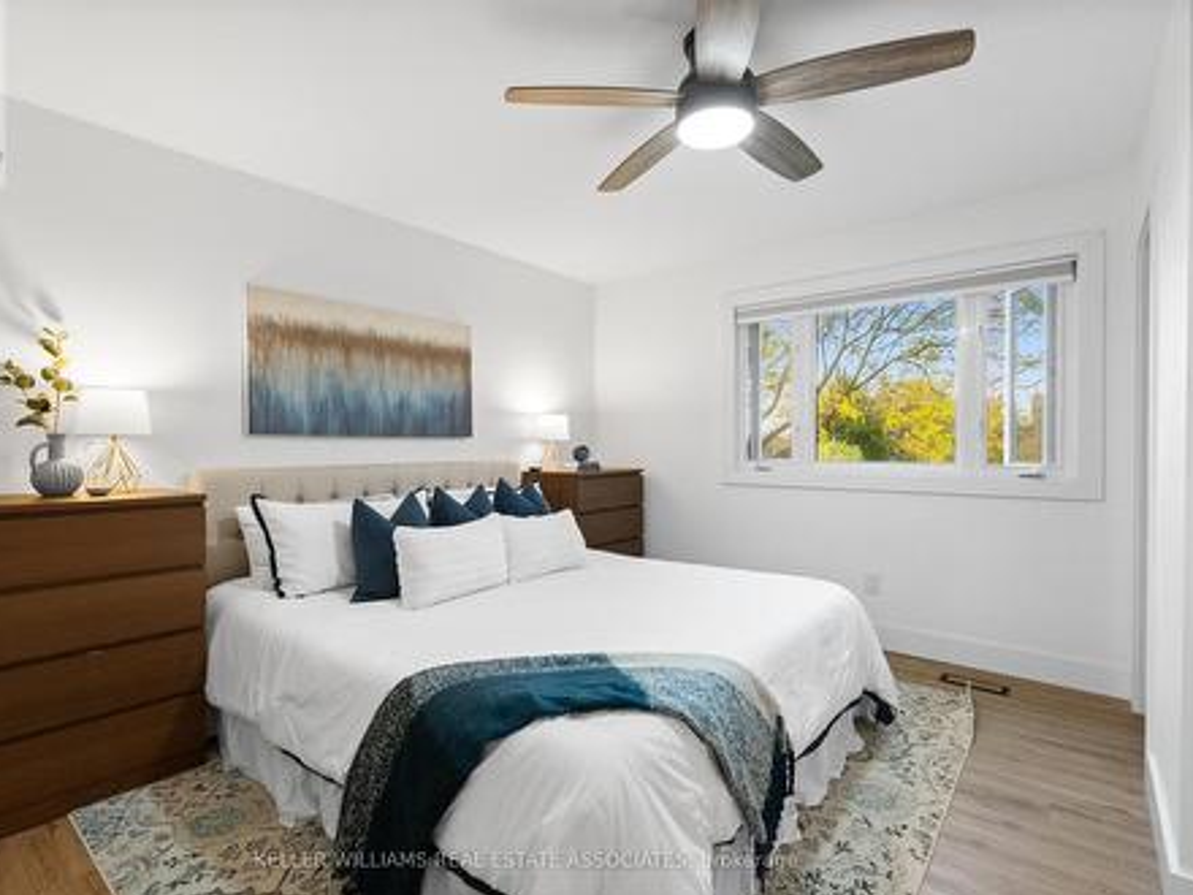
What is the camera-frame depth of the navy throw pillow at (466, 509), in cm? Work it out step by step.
Opposite edges: (429, 507), (492, 504)
Physical size parallel to the image plane ~ 27.7 cm
Apparent size = sqrt((492 - 429)**2 + (507 - 504)**2) = 63 px
Focal length ~ 640 px
Distance from the camera = focal length * physical size / apparent size = 640 * 27.7 / 63 = 281.4 cm
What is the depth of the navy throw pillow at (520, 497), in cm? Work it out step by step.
Opposite edges: (492, 496), (548, 507)
Physical size parallel to the image plane ~ 28.7 cm
Apparent size = sqrt((548 - 492)**2 + (507 - 496)**2) = 57 px
Distance from the camera = focal length * physical size / apparent size = 640 * 28.7 / 57 = 322.2 cm
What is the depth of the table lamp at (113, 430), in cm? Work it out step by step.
Opposite edges: (107, 387), (107, 494)
Physical size parallel to the image plane ~ 37.9 cm
Apparent size = 494 - 387 = 107 px
Distance from the camera = focal length * physical size / apparent size = 640 * 37.9 / 107 = 226.7 cm
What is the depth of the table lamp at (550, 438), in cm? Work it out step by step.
Opposite edges: (551, 413), (555, 469)
Physical size parallel to the image plane ~ 37.1 cm
Apparent size = sqrt((555 - 551)**2 + (469 - 413)**2) = 56 px
Distance from the camera = focal length * physical size / apparent size = 640 * 37.1 / 56 = 424.0 cm
